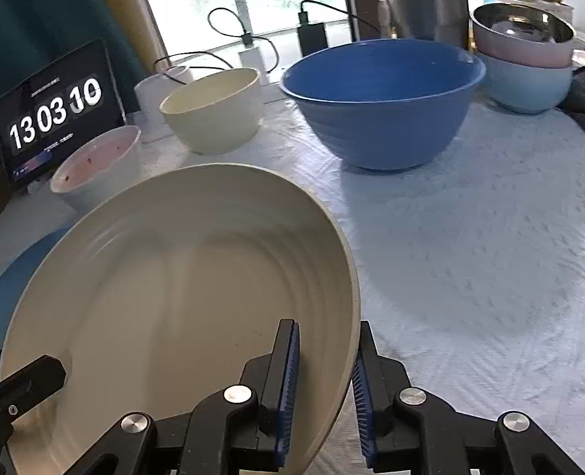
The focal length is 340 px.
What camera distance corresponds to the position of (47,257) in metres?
0.174

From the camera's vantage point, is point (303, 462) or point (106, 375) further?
point (106, 375)

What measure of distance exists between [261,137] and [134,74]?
0.289 m

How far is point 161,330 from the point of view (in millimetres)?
161

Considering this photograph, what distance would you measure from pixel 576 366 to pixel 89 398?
25.8cm

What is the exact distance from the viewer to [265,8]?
1.648 metres

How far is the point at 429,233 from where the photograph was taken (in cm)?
22.0

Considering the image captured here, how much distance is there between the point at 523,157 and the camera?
0.812ft

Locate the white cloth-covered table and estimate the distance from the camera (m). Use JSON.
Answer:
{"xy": [521, 238], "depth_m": 0.194}

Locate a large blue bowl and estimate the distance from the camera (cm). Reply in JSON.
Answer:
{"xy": [382, 105], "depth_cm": 19.0}

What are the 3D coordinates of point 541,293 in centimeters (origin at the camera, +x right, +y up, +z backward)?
(14.9, -3.4, -16.3)

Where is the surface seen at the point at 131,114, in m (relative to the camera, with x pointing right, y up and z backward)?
(-0.284, 0.213, -0.522)

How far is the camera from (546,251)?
0.181 metres

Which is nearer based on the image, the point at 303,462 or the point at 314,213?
the point at 303,462

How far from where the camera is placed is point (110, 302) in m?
0.176

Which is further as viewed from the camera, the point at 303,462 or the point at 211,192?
the point at 211,192

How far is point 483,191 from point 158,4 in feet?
6.925

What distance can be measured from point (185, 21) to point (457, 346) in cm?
214.8

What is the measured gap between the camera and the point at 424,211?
0.771 feet
